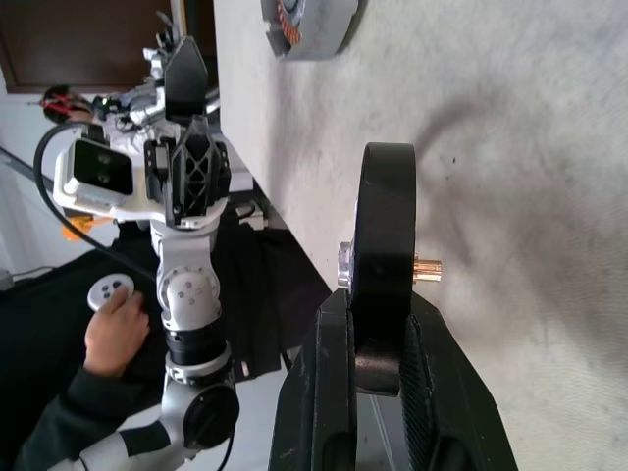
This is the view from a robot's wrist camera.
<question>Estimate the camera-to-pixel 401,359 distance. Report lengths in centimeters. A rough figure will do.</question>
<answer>The camera is 8 cm from pixel 401,359.</answer>
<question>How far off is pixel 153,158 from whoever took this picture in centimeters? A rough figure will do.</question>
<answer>Looks like 29 cm.</answer>
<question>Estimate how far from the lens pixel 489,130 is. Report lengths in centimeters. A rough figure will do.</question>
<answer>Looks like 14 cm.</answer>
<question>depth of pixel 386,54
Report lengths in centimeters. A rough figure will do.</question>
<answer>Somewhere near 20 cm.</answer>
